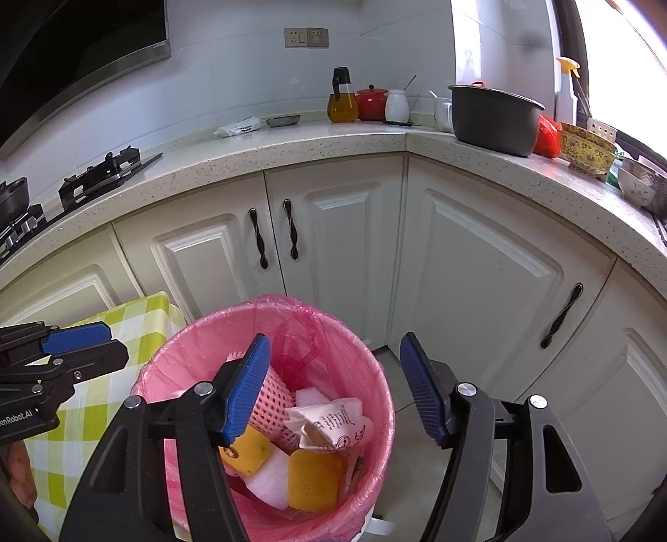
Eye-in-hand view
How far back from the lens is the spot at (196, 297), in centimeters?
47 cm.

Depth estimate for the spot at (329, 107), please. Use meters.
The camera is 0.67 m from the spot at (329, 107).

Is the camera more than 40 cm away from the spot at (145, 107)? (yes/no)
yes

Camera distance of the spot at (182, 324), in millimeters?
Approximately 415 mm.

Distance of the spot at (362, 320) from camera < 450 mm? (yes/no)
no

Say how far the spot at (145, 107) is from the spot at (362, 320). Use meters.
Just about 1.06 m.

